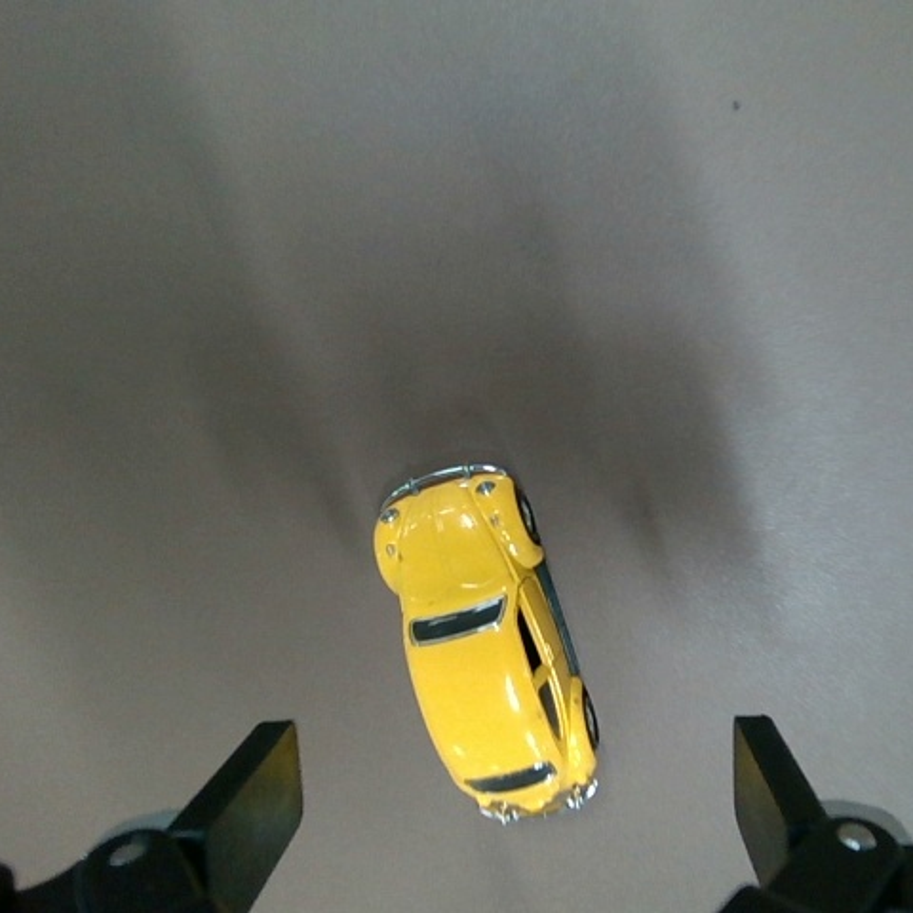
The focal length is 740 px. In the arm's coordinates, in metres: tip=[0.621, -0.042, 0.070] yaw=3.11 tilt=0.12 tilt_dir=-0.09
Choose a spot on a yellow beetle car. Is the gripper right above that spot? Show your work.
Yellow beetle car: pixel (506, 708)
Going straight down, the gripper lands at: (552, 639)
Error right in the picture ≈ -0.011 m
Error up in the picture ≈ -0.014 m
Picture right, in the arm's axes = (cos(yaw), sin(yaw)) = (cos(3.11), sin(3.11)) = (-1.000, 0.032)
Picture up, in the arm's axes = (-sin(yaw), cos(yaw)) = (-0.032, -1.000)
Move = error right · picture right + error up · picture up = -0.011 · (-1.000, 0.032) + (-0.014) · (-0.032, -1.000) = (0.011, 0.014) m
Target = tip + move = (0.621, -0.042) + (0.011, 0.014) = (0.632, -0.028) m
Length of the move = √(0.011² + 0.014²) = 0.018 m
Lined up (within 0.02 m)? 0.018 < 0.02, so yes
